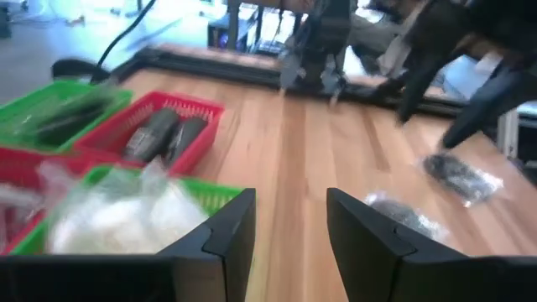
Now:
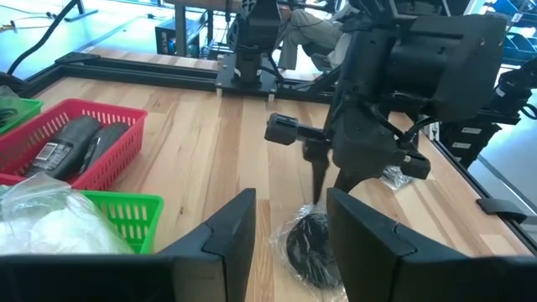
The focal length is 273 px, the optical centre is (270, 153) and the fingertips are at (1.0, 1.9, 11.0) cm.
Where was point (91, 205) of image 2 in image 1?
[188, 192]
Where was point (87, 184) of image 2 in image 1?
[177, 172]
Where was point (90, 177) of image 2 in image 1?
[179, 165]
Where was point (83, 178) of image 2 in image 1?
[174, 166]
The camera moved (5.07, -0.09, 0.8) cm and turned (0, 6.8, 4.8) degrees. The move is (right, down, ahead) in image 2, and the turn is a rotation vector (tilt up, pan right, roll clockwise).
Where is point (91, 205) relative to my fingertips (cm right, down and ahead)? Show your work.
Same point in image 1: (188, 192)
Lens distortion: small
Corrected for the turn = (188, 192) rotated by (0, -6.8, -4.8) degrees = (155, 202)
Shift in x = 155 - 91 = 64 px
Pixels from centre = 155 - 270 = -115 px
Depth = (focal length × move right - pixels from centre × move ahead) / shift = (273 × 5.07 - (-115) × 0.8) / 64 = (1384.11 - (-92)) / 64 = 1476.11 / 64 = 23.1 cm
Right of the camera ≈ -15.4 cm
Down from the camera ≈ 4.4 cm
From the fingertips = (right, down, depth) - fingertips = (-15.4, 4.4, 23.1) - (1.0, 1.9, 11.0) = (-16.4, 2.5, 12.1) cm
Between the fingers? no
